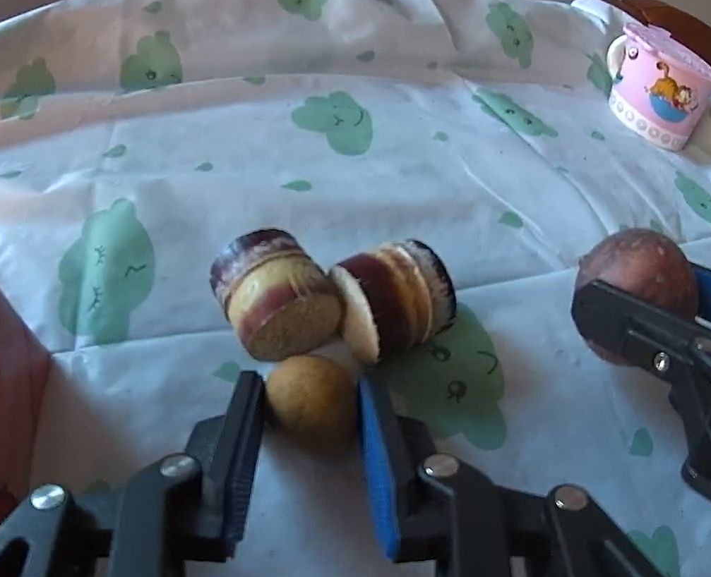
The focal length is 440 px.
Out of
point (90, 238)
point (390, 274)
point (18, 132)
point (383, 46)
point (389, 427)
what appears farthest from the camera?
point (383, 46)

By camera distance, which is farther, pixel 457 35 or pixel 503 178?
pixel 457 35

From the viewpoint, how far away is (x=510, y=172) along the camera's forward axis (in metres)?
0.216

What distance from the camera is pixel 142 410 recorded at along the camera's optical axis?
0.117 metres

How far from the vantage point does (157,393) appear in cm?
12.1

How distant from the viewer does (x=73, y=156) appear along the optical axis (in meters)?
0.188

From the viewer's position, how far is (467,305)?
0.521 feet

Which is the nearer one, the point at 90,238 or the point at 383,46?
the point at 90,238

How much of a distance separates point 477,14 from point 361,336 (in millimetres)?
312

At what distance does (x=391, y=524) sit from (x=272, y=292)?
2.80 inches

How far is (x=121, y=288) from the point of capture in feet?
0.466

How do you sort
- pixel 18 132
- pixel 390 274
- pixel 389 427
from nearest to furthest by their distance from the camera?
1. pixel 389 427
2. pixel 390 274
3. pixel 18 132

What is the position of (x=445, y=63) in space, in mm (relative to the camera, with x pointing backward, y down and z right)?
(-289, -168, 71)

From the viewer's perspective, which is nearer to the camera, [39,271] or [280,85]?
[39,271]

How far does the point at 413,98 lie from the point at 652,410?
0.223 meters

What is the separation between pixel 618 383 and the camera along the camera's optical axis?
0.143m

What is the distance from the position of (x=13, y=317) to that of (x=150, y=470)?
0.247 ft

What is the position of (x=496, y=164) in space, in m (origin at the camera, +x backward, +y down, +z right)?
(-0.218, -0.066, 0.077)

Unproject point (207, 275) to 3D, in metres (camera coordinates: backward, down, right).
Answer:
(-0.151, -0.005, -0.054)

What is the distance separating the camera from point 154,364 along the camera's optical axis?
0.127 meters

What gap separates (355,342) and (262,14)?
252 mm

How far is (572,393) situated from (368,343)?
81 millimetres

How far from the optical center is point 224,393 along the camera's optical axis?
0.410ft
